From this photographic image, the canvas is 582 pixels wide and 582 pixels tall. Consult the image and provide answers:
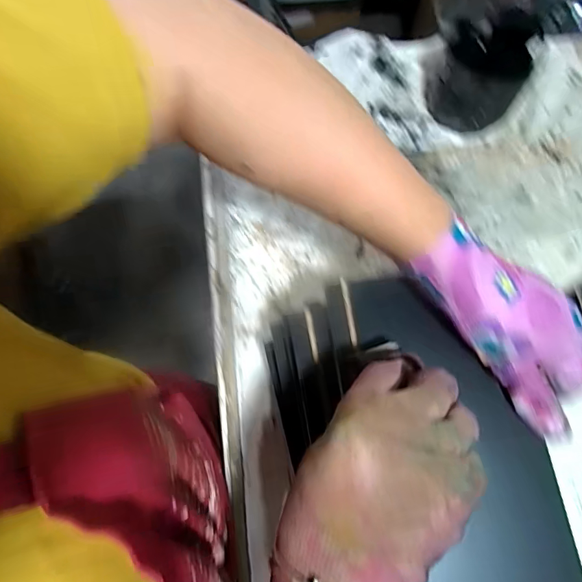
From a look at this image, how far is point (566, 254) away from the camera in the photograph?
0.46 m

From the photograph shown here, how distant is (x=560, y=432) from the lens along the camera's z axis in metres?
0.26

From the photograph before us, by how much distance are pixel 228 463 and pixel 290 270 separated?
0.21 metres

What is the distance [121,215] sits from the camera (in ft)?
5.32

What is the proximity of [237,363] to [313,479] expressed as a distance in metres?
0.24

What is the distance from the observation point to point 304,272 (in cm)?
44.7

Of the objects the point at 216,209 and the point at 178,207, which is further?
the point at 178,207

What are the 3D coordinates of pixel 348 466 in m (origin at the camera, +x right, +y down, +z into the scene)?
(0.027, 0.082, 0.189)

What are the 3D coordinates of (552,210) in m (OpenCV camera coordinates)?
(0.303, -0.093, 0.471)

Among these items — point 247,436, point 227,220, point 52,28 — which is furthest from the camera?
point 227,220

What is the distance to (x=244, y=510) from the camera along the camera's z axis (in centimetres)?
37.8

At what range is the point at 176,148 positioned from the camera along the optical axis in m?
1.47

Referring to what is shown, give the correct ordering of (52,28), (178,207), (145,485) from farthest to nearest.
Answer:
(178,207), (145,485), (52,28)

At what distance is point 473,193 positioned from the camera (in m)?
0.47

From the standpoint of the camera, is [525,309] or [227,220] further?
[227,220]

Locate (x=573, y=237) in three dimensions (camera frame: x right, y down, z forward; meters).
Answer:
(0.322, -0.060, 0.463)

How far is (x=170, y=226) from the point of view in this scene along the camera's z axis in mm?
1669

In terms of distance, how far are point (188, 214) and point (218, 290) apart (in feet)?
4.21

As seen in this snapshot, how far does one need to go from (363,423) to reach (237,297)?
270 mm

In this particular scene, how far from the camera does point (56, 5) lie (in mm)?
152

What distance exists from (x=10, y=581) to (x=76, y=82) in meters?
0.18

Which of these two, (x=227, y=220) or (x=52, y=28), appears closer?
(x=52, y=28)

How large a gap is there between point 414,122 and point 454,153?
0.06 metres
